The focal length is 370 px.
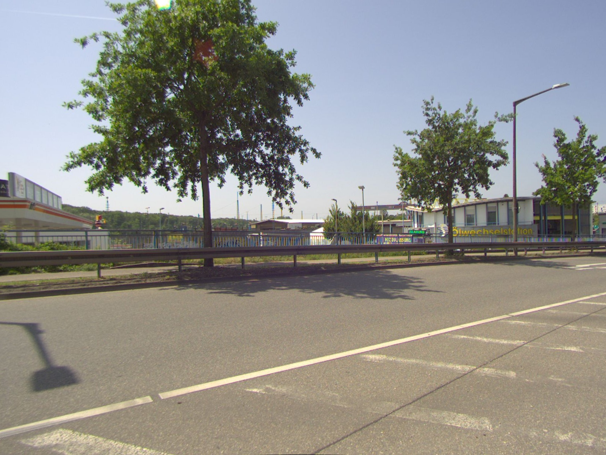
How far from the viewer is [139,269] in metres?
11.3

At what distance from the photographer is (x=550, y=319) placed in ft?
21.0

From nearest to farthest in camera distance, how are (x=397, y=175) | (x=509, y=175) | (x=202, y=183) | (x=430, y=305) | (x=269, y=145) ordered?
(x=430, y=305) → (x=202, y=183) → (x=269, y=145) → (x=397, y=175) → (x=509, y=175)

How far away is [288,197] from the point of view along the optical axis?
13.8 m

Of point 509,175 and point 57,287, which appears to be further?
point 509,175

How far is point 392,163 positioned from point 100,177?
12659mm

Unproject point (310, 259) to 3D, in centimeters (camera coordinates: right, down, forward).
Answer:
(32, 129, 1536)

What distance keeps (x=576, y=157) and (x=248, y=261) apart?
23101 mm

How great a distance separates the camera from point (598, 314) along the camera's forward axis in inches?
268

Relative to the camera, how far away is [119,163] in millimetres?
11222

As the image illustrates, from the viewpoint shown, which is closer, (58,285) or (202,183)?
(58,285)

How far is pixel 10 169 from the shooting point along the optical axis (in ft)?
53.3

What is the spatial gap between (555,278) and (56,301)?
13.3m

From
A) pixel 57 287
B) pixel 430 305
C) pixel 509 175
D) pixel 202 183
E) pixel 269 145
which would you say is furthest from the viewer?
pixel 509 175

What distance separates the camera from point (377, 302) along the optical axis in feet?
24.6

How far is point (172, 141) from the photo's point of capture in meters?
11.3

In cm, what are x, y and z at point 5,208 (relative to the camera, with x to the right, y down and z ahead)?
(-1274, -76, 1598)

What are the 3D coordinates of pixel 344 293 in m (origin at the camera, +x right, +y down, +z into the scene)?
(0.94, 1.42, 8.32)

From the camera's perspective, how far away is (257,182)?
14.1 m

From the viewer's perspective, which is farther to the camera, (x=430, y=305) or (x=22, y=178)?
(x=22, y=178)

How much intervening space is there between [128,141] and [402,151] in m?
12.5

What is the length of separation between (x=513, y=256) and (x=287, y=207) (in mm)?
13396

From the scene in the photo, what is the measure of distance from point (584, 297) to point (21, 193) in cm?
2202
